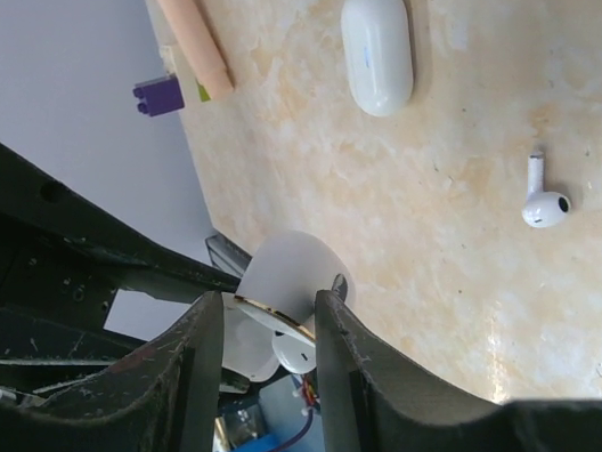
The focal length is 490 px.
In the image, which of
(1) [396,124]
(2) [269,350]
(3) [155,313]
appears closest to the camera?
(2) [269,350]

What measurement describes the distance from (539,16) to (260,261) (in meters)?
0.141

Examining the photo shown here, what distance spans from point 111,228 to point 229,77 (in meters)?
0.355

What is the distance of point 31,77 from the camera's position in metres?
0.655

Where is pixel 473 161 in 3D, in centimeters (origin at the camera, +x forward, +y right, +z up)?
(24.6, 8.5, 3.2)

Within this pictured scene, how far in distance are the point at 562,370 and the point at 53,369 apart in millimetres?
230

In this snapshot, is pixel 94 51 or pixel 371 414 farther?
pixel 94 51

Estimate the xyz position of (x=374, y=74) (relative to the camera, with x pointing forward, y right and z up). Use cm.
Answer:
(25.1, 3.7, 7.6)

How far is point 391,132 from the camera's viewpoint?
296mm

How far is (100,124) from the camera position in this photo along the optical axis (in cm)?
71.3

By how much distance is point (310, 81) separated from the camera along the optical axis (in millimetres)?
355

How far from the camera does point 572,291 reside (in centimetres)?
22.3

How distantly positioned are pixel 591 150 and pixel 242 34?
315mm

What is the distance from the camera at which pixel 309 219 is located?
445 mm

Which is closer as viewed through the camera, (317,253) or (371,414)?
(371,414)

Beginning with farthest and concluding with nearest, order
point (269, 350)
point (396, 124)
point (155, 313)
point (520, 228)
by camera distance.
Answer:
point (155, 313) > point (396, 124) > point (520, 228) > point (269, 350)

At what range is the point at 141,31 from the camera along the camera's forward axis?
70.6 cm

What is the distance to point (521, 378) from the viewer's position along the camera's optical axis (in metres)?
0.273

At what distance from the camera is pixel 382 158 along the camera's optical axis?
31.3 centimetres

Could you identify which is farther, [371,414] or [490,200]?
[490,200]

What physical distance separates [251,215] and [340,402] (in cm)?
50.1

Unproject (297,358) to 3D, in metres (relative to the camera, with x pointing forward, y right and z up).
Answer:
(0.158, -0.001, -0.043)

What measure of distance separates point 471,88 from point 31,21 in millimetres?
634
